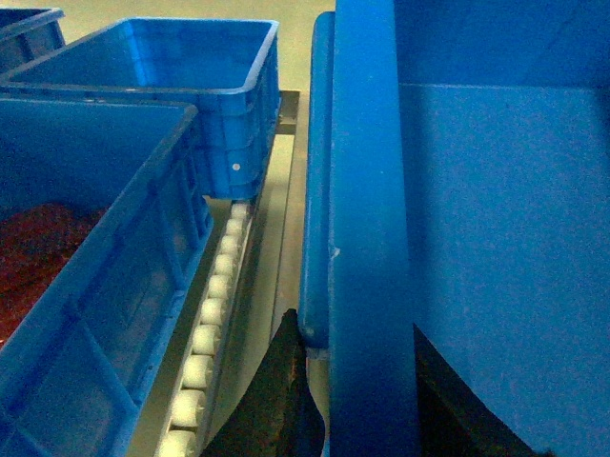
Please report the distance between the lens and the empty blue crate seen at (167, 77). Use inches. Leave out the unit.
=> 33.1
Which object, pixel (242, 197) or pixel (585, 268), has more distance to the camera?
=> pixel (242, 197)
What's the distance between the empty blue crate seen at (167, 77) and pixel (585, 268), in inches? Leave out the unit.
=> 33.8
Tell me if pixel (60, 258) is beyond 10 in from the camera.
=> Yes
